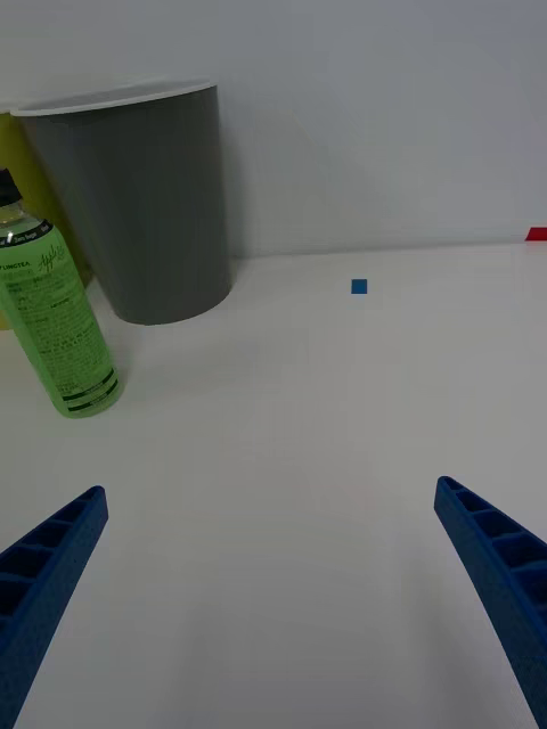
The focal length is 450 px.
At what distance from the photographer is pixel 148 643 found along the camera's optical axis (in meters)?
0.24

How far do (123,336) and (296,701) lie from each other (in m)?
0.40

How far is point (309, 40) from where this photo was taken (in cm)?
48.8

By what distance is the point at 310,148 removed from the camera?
0.56m

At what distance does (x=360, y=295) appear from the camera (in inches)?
20.87

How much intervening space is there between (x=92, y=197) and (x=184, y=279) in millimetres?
122

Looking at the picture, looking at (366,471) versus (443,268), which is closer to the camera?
(366,471)

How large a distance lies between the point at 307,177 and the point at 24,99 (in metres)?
0.36

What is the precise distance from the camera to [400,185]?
575mm

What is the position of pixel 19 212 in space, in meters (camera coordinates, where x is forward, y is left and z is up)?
(0.317, 0.178, 0.111)

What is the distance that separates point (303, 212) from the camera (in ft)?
2.00

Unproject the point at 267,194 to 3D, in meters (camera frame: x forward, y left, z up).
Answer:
(0.598, 0.002, 0.232)

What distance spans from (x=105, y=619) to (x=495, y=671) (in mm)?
211

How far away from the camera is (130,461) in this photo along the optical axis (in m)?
0.36

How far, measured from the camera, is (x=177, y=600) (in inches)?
10.36

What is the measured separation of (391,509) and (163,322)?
0.34 meters

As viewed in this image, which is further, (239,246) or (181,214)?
(239,246)

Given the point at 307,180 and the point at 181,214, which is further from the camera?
the point at 307,180

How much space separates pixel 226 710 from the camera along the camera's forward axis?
0.22 metres

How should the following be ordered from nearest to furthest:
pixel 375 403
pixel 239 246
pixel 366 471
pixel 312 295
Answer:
pixel 366 471, pixel 375 403, pixel 312 295, pixel 239 246

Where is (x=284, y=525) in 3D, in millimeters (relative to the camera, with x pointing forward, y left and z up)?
(296, -10, -105)

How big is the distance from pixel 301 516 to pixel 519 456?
16.3 cm

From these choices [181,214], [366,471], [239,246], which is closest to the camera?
[366,471]
